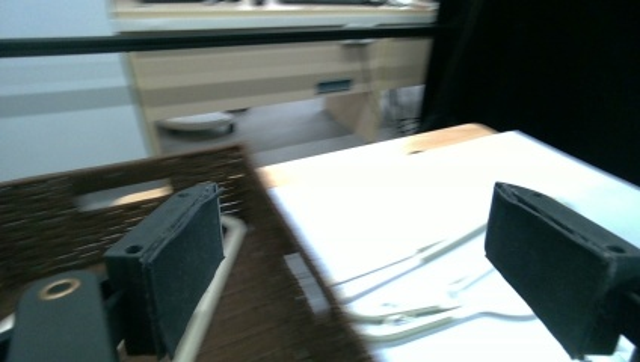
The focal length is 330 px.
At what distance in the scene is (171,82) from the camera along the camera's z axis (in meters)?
1.333

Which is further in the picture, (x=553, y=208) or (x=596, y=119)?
(x=596, y=119)

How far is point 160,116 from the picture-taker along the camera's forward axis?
1.385m

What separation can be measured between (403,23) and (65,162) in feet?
4.873

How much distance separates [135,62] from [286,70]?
619mm

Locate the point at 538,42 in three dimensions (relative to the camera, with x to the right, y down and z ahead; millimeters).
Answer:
(760, -481, 1133)

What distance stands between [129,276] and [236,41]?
1.104m

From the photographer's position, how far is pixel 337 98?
212.1 centimetres

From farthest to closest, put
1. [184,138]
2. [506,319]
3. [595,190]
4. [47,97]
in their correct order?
[184,138] > [47,97] > [595,190] > [506,319]

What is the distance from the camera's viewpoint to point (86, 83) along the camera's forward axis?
1.156 m

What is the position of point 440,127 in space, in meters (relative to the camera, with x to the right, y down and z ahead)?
(0.582, -0.260, 1.593)

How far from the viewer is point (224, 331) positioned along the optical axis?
30.9cm

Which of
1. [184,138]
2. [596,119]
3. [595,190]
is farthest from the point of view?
[184,138]

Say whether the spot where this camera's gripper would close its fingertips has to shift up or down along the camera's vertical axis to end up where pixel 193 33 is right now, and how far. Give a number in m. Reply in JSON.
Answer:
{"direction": "up", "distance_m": 0.469}

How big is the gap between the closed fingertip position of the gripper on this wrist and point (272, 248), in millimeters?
222

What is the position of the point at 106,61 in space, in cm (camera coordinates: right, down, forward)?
(-75.9, -42.4, 115.1)

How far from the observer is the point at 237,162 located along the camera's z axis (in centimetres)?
38.5

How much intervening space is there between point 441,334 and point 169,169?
0.328m

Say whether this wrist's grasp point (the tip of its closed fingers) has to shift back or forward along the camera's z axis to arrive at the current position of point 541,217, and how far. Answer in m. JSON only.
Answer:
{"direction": "back", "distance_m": 0.037}

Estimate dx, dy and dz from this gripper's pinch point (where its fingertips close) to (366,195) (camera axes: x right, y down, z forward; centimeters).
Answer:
(6.1, 1.5, 39.3)

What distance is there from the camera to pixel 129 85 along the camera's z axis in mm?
1226

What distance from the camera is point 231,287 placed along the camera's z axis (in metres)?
0.350

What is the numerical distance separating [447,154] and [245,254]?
1.417ft

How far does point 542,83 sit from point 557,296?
1.357 meters

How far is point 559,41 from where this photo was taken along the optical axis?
1070 millimetres

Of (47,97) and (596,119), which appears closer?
(596,119)

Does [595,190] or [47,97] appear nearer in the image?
[595,190]
